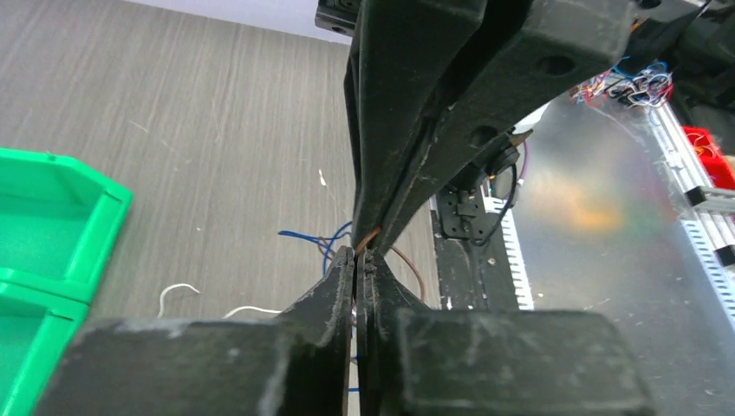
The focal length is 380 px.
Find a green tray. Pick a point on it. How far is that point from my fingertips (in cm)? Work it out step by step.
Where the fingertips would meet: at (359, 255), depth: about 14.9 cm
Green tray: at (65, 205), depth: about 40.2 cm
Ahead = object depth - fingertip depth = 40.2 - 14.9 = 25.3 cm
Right of the fingertips: about -32.5 cm
Down from the fingertips: about -2.2 cm
Straight-line distance = sqrt(ahead^2 + right^2 + down^2) = sqrt(25.3^2 + (-32.5)^2 + (-2.2)^2) = 41.2 cm
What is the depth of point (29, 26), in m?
0.505
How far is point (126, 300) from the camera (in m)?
0.376
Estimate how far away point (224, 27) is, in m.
0.598
